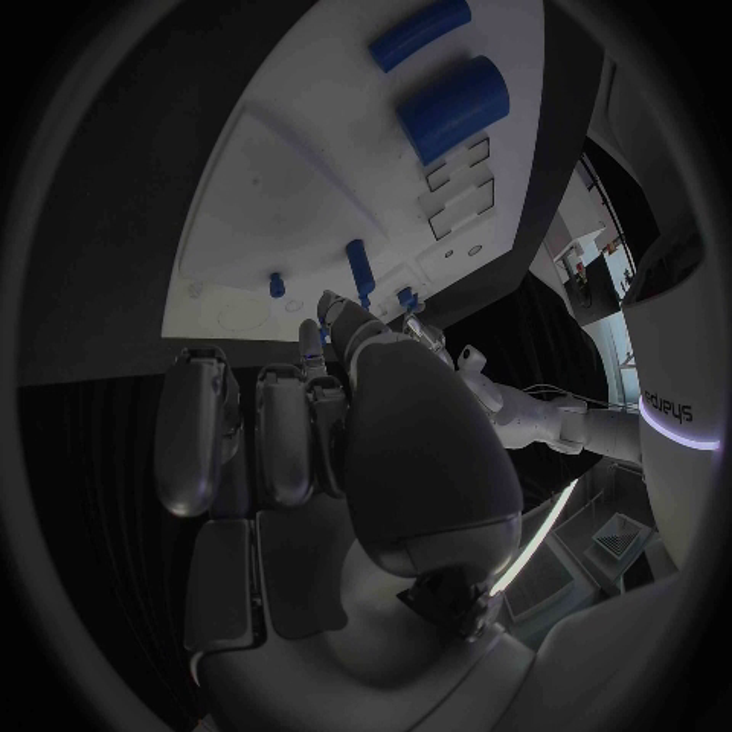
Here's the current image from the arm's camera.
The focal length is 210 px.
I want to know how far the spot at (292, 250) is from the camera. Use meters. 0.144 m
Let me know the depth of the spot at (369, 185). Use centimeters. 13.0 cm
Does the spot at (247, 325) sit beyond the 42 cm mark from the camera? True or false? False
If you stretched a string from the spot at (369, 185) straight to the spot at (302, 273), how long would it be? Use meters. 0.083 m
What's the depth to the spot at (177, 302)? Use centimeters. 14.3 cm
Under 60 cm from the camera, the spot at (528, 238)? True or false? True
